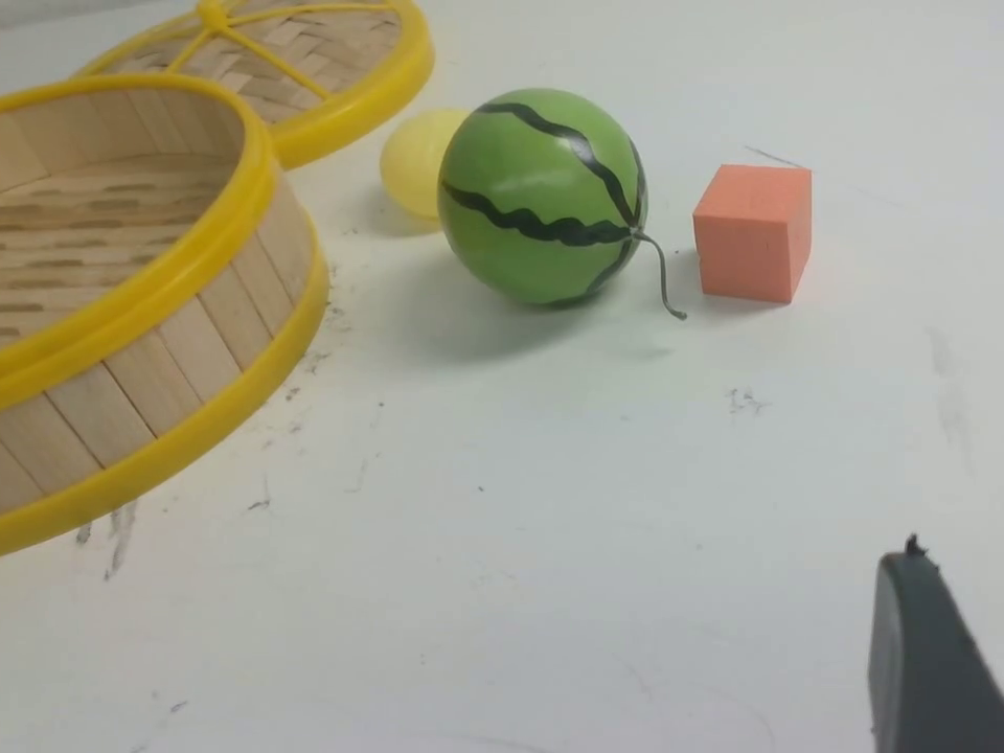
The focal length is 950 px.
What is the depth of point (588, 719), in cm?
24.0
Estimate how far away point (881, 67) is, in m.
0.467
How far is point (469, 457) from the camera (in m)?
0.314
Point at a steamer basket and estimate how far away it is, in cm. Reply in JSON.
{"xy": [157, 378], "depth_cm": 31.1}
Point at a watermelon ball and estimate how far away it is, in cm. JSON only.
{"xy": [543, 184], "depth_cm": 31.8}
